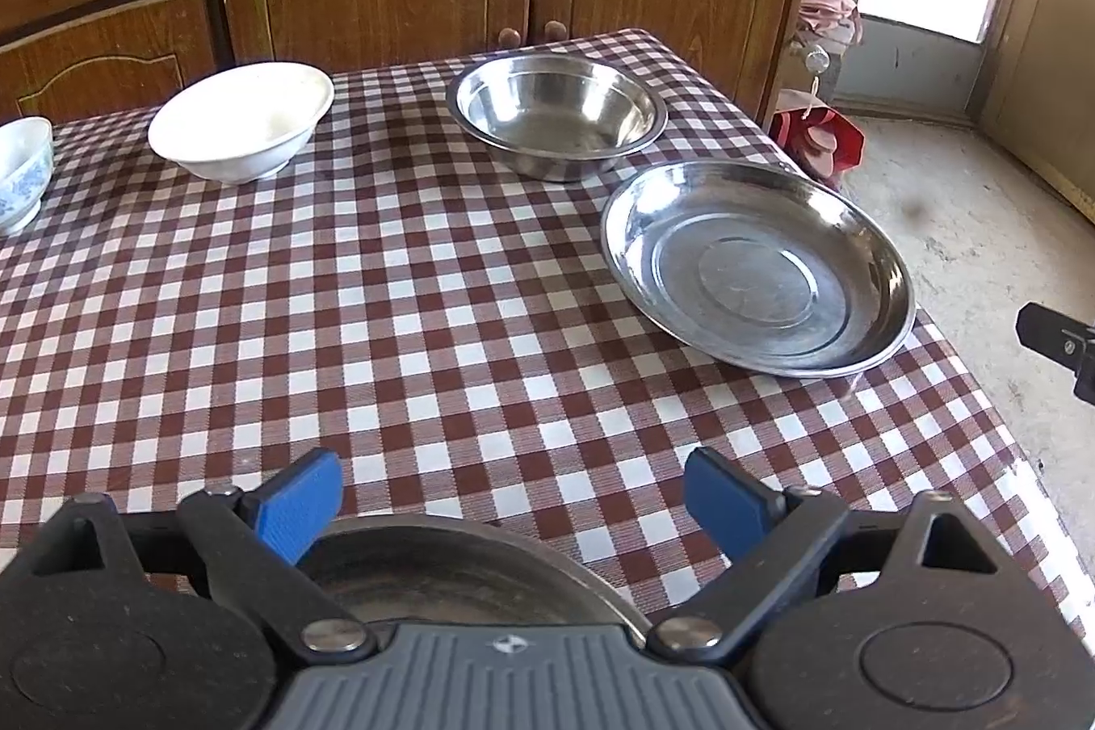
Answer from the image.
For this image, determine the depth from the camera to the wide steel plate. 15.3 inches.
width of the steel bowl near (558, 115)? 6.4 inches.
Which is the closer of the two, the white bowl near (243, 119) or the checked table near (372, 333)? The checked table.
